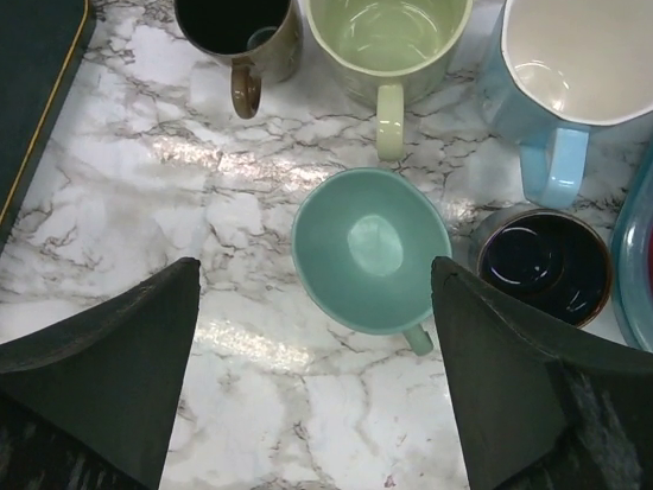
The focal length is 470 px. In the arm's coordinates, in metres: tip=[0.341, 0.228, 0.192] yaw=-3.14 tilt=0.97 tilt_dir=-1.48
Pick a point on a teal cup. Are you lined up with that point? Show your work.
Teal cup: pixel (371, 235)
Going straight down, the gripper lands at: (358, 258)
Gap right in the picture ≈ 0.009 m
Gap up in the picture ≈ 0.016 m
Picture right, in the arm's axes = (cos(yaw), sin(yaw)) = (cos(-3.14), sin(-3.14)) = (-1.000, -0.002)
Picture up, in the arm's axes = (-sin(yaw), cos(yaw)) = (0.002, -1.000)
Move = gap right × picture right + gap up × picture up = 0.009 × (-1.000, -0.002) + 0.016 × (0.002, -1.000) = (-0.009, -0.016) m
Target = tip + move = (0.341, 0.228) + (-0.009, -0.016) = (0.332, 0.212) m
Length of the move = √((-0.009)² + (-0.016)²) = 0.018 m
Lined up (within 0.02 m)? 0.018 < 0.02, so yes
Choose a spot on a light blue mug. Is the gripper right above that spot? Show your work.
Light blue mug: pixel (593, 45)
Going straight down, the gripper lands at: (358, 258)
Gap right in the picture ≈ 0.136 m
Gap up in the picture ≈ 0.116 m
Picture right, in the arm's axes = (cos(yaw), sin(yaw)) = (cos(-3.14), sin(-3.14)) = (-1.000, -0.002)
Picture up, in the arm's axes = (-sin(yaw), cos(yaw)) = (0.002, -1.000)
Move = gap right × picture right + gap up × picture up = 0.136 × (-1.000, -0.002) + 0.116 × (0.002, -1.000) = (-0.136, -0.116) m
Target = tip + move = (0.341, 0.228) + (-0.136, -0.116) = (0.205, 0.112) m
Length of the move = √((-0.136)² + (-0.116)²) = 0.179 m
Lined up (within 0.02 m)? 0.179 ≥ 0.02, so no
